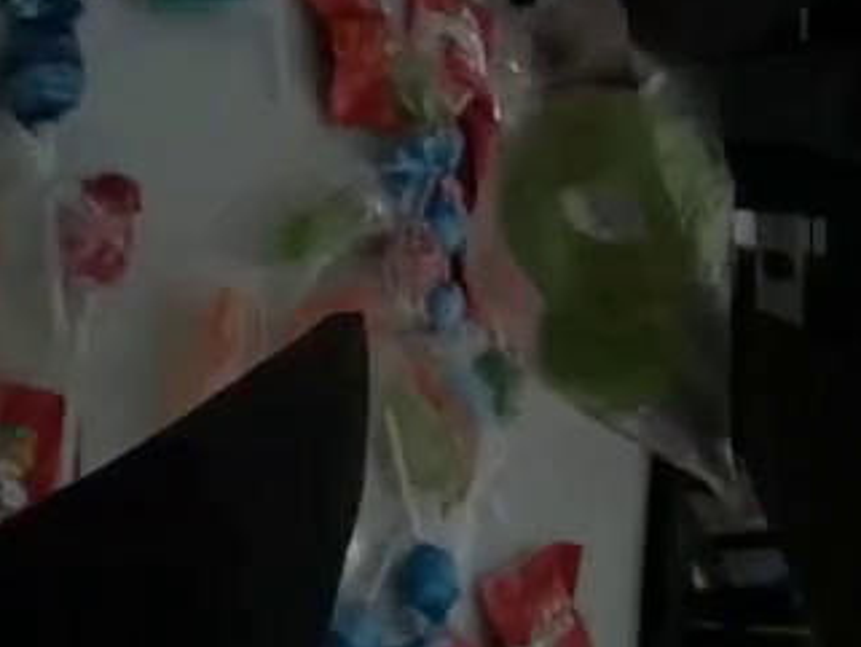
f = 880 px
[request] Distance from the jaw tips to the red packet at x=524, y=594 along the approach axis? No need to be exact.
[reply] 21 cm
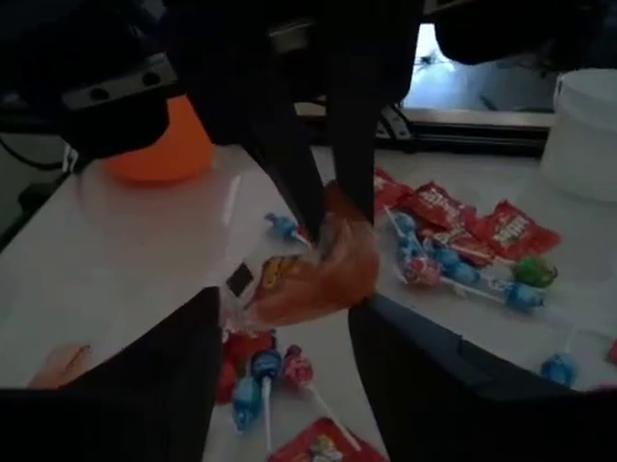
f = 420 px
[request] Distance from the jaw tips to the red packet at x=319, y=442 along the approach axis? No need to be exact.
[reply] 10 cm
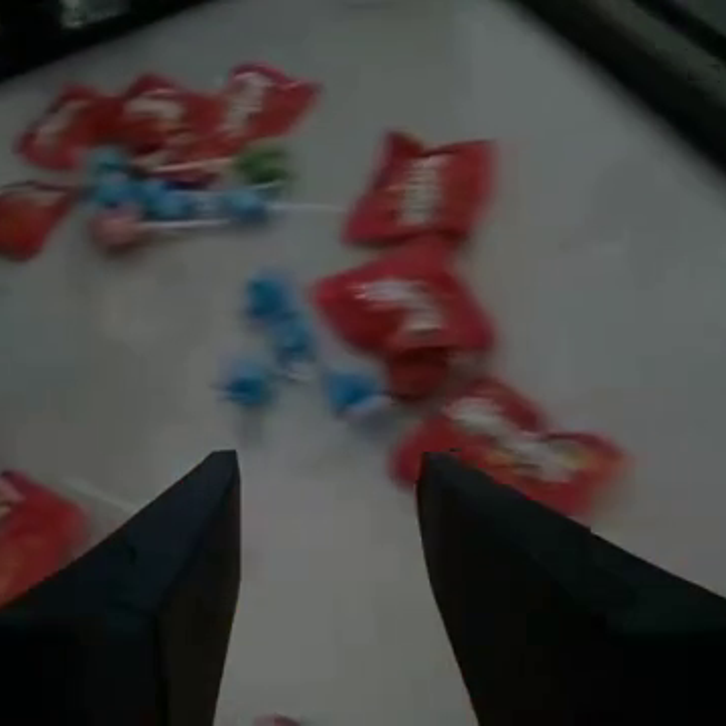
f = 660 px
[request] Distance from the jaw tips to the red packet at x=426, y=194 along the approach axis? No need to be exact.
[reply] 28 cm
